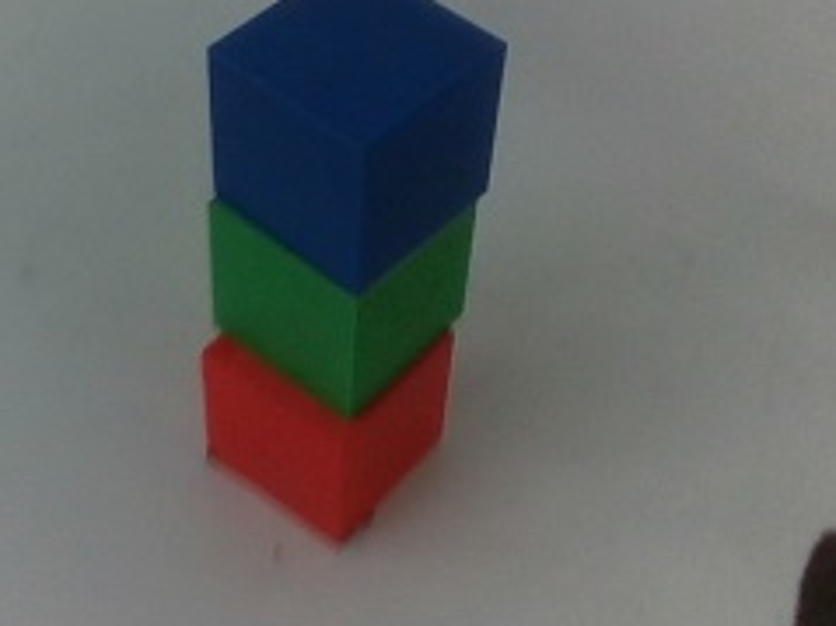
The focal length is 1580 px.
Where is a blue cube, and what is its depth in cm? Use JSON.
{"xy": [355, 75], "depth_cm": 35.0}
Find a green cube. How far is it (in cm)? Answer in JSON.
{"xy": [334, 337], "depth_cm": 38.8}
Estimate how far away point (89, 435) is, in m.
0.468
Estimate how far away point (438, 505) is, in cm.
45.1
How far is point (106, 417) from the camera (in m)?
0.472
